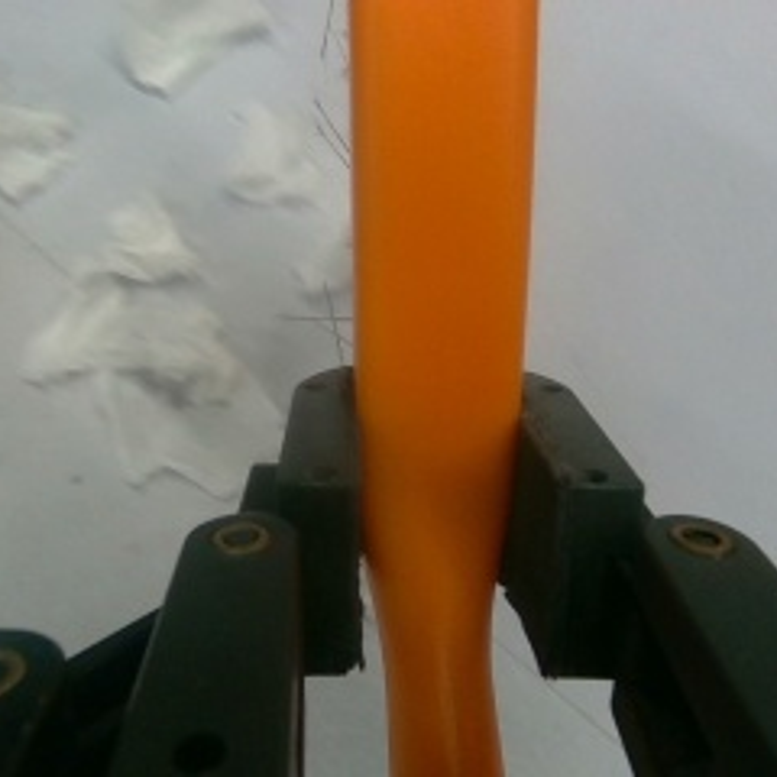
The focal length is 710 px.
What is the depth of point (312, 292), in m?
0.238
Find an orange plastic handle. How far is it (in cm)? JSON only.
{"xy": [445, 53], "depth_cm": 7.7}
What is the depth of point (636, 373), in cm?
22.3
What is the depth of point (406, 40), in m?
0.077
